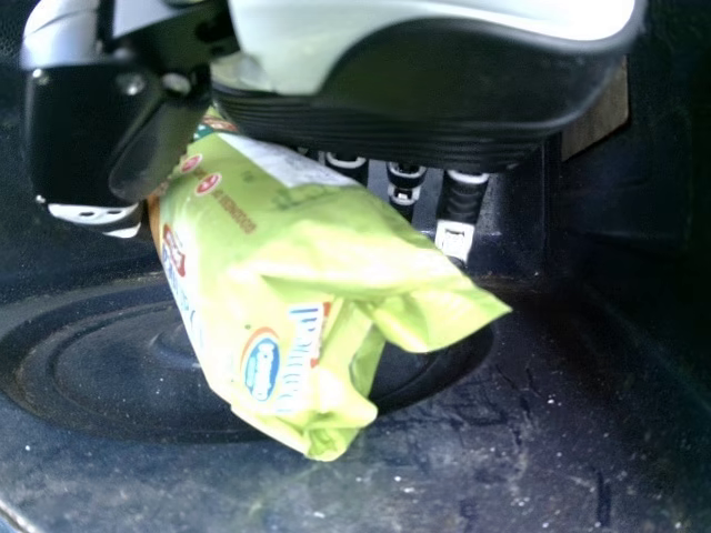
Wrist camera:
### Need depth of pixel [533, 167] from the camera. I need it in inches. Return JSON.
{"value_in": 10.5}

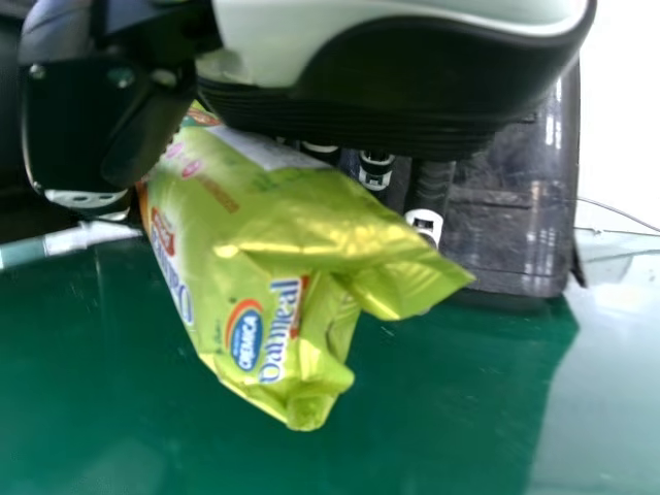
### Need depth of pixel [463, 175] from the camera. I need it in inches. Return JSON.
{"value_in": 7.3}

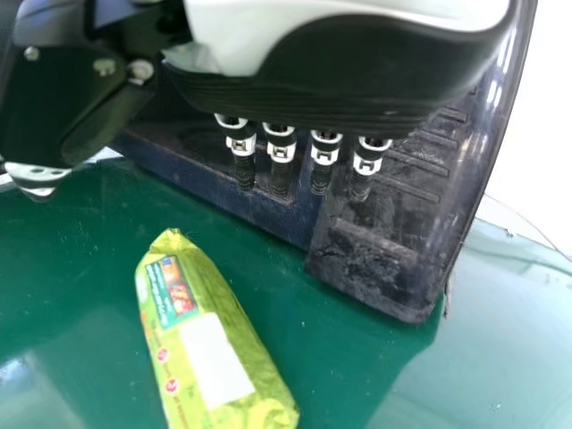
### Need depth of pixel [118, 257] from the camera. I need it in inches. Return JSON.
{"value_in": 9.5}

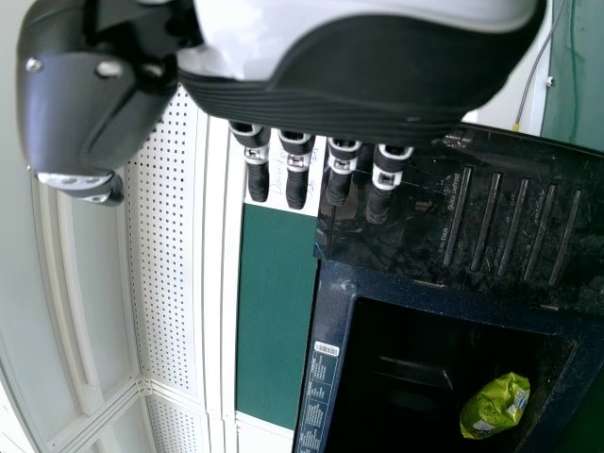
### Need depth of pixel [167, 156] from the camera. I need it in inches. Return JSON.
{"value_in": 29.2}

